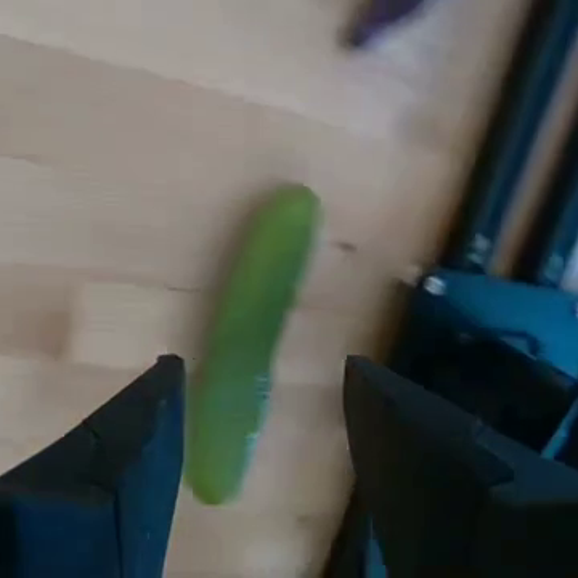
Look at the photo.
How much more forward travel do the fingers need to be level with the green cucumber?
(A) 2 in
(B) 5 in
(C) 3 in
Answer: (B) 5 in
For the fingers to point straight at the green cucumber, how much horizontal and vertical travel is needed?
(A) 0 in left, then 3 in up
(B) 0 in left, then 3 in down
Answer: (B) 0 in left, then 3 in down
